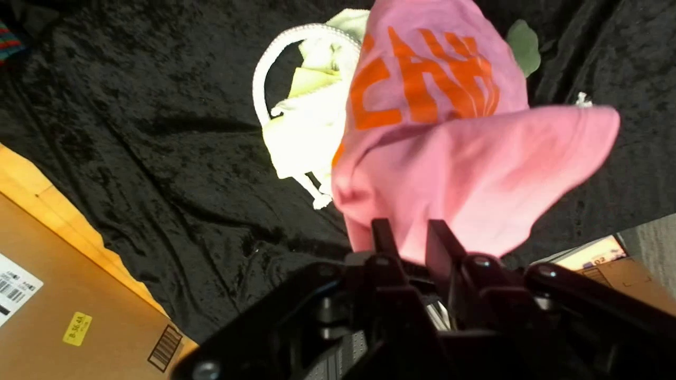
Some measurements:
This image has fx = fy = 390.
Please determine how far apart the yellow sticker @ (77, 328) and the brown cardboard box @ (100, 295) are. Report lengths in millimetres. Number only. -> 64
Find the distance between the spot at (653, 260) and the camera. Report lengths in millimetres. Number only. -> 1610
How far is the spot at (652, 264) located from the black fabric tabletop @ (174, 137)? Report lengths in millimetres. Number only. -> 1915
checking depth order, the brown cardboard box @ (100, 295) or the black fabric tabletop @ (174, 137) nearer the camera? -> black fabric tabletop
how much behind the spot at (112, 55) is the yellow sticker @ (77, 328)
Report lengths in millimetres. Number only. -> 105
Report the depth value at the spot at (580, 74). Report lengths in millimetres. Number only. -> 432
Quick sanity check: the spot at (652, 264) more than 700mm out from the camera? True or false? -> True.
